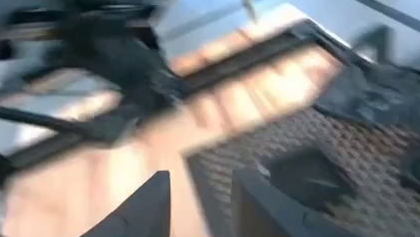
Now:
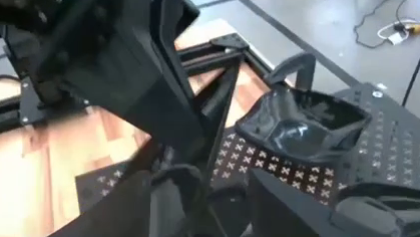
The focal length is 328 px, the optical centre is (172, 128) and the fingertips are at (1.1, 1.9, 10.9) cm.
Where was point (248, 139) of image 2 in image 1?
[323, 111]
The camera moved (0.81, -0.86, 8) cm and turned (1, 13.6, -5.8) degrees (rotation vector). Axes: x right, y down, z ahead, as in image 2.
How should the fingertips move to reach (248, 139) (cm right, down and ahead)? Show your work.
Same point in image 1: (323, 111)
Lens distortion: small, but there's too little parallax to triangulate reliably
Estimated depth ≈ 27.5 cm
Right of the camera = (x − centre x) × depth ÷ focal length = (248 − 172) × 27.5 ÷ 328 = 6.4 cm
Down from the camera = (y − centre y) × depth ÷ focal length = (139 − 128) × 27.5 ÷ 328 = 0.9 cm
Offset = (right, down, depth) − fingertips = (6.4, 0.9, 27.5) − (1.1, 1.9, 10.9) = (5.3, -1.0, 16.6) cm
Would the fingertips close on that exact spot? no
